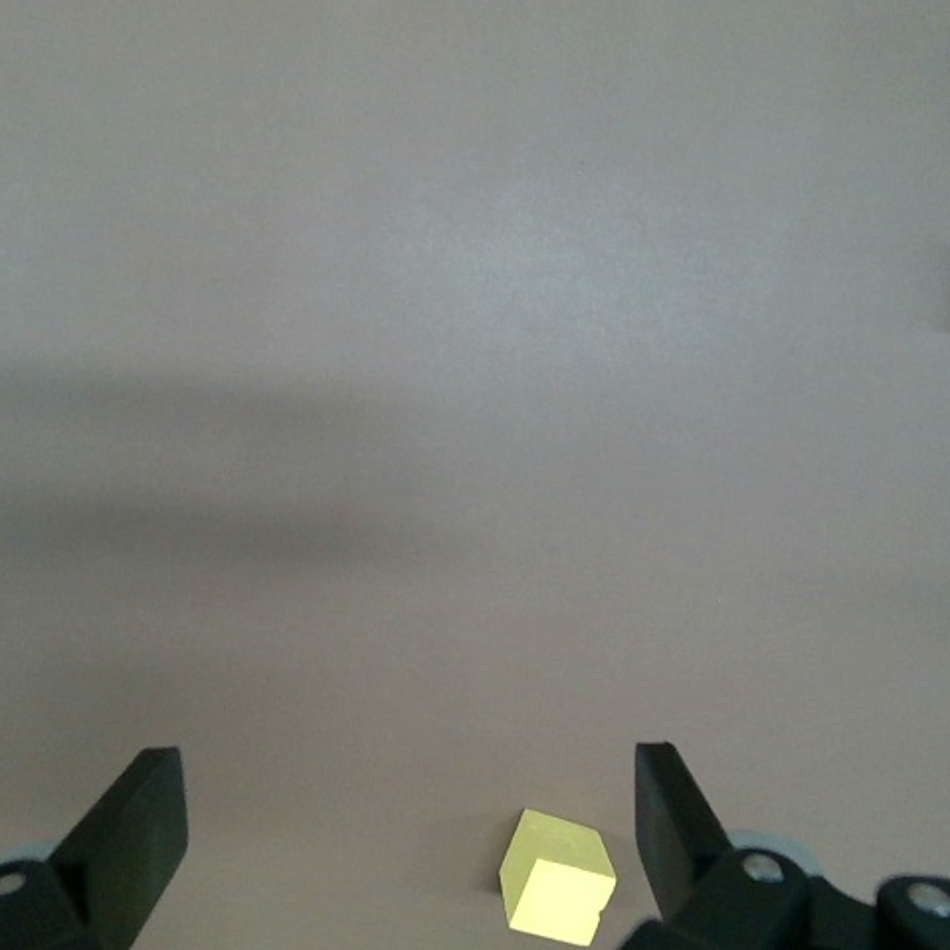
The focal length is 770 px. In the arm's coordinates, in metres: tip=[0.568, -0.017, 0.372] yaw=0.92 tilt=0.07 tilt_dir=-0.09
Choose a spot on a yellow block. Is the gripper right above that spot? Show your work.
Yellow block: pixel (557, 869)
Going straight down, the gripper lands at: (419, 468)
Offset right in the image: about 0.091 m
Offset up in the image: about -0.280 m
Image right, in the arm's axes = (cos(yaw), sin(yaw)) = (cos(0.92), sin(0.92)) = (0.606, 0.796)
Image up, in the arm's axes = (-sin(yaw), cos(yaw)) = (-0.796, 0.606)
Move = offset right * image right + offset up * image up = 0.091 * (0.606, 0.796) + (-0.280) * (-0.796, 0.606) = (0.278, -0.097) m
Goal = tip + move = (0.568, -0.017) + (0.278, -0.097) = (0.846, -0.114) m
Distance to move = sqrt(0.278^2 + (-0.097)^2) = 0.294 m
Lined up (within 0.02 m)? 0.294 >= 0.02, so no
